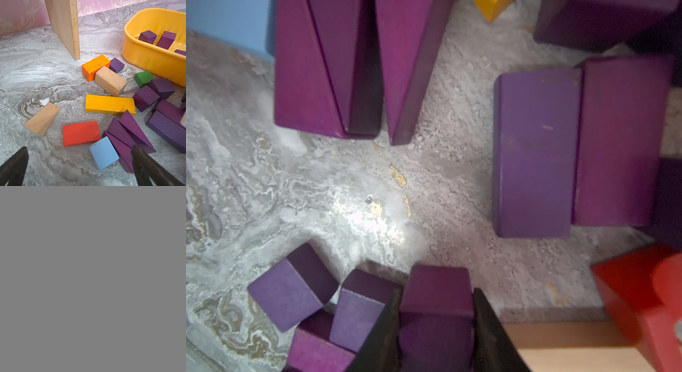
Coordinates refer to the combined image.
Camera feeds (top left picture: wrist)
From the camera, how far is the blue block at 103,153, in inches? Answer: Roughly 5.6 in.
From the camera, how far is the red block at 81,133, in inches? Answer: Roughly 6.7 in.
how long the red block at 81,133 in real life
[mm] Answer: Roughly 60 mm.
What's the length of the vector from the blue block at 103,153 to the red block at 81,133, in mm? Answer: Roughly 44 mm.
